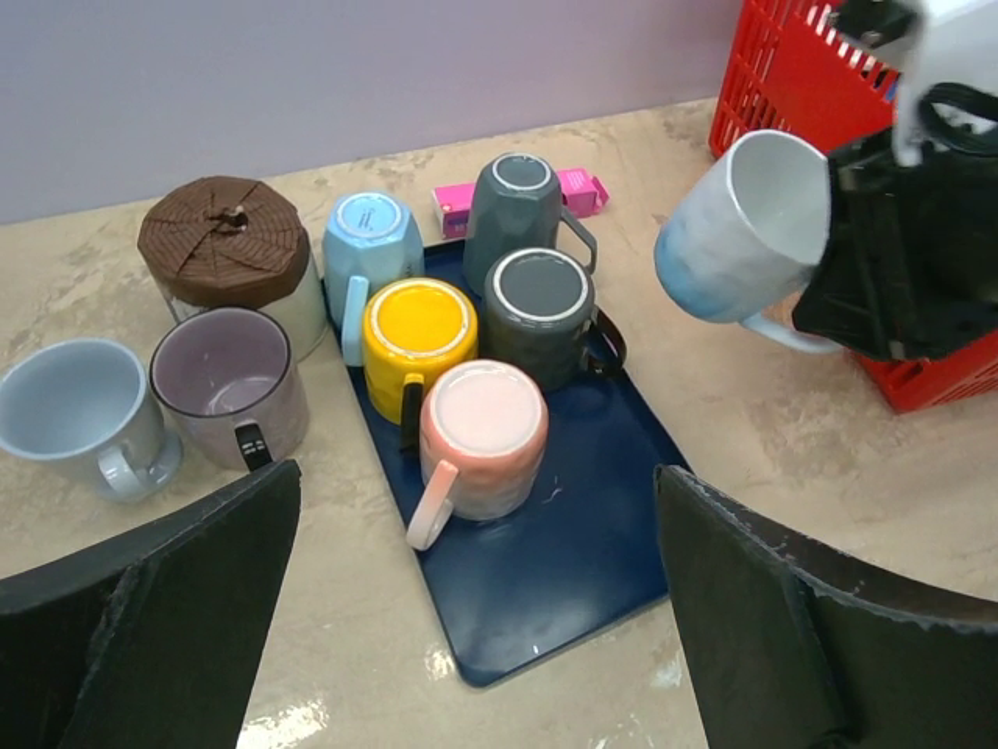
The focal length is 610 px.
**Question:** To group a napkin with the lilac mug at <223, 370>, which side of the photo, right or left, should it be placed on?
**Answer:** left

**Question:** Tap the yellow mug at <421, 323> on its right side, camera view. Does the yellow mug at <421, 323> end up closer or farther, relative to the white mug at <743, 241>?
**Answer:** farther

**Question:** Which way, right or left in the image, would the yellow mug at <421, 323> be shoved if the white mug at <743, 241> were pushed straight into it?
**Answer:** left

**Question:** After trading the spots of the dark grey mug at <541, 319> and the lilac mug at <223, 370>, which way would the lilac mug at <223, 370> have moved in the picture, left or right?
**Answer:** right

